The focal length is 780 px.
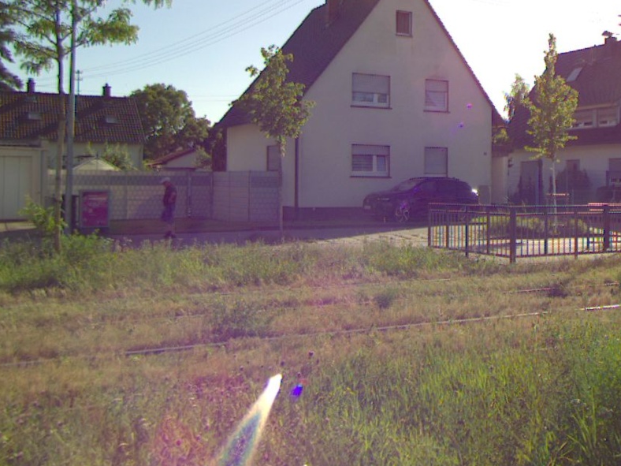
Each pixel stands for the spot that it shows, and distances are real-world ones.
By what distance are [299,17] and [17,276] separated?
30.7 metres

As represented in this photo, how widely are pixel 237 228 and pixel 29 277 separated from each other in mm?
13105

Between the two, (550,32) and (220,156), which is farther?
(220,156)

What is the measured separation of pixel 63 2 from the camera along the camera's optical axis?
12.3 m

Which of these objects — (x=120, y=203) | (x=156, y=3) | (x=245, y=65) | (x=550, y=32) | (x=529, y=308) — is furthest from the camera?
(x=120, y=203)

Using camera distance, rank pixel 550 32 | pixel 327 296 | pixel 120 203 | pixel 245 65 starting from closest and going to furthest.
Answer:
1. pixel 327 296
2. pixel 245 65
3. pixel 550 32
4. pixel 120 203

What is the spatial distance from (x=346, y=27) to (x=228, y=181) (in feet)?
26.0

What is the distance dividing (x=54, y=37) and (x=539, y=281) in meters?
7.95

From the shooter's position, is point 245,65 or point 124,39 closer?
point 124,39

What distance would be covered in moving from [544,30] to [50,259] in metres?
18.3

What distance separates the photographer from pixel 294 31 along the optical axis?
37574mm

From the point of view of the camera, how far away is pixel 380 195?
27773mm

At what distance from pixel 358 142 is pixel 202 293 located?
21.9 meters

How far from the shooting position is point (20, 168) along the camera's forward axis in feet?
100.0

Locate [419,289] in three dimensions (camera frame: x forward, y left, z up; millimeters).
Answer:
(9770, -1392, -688)

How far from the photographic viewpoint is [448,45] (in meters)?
31.7

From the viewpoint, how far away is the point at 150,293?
10.1m

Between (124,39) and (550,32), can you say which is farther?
(550,32)

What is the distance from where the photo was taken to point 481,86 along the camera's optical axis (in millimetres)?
32317

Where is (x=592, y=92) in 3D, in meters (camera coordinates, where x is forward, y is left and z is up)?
(40.18, -15.31, 7.28)

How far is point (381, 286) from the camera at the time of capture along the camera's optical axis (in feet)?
32.6

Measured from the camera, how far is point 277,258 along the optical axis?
1160cm

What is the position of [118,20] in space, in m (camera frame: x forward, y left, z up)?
(11.89, 2.81, 3.05)
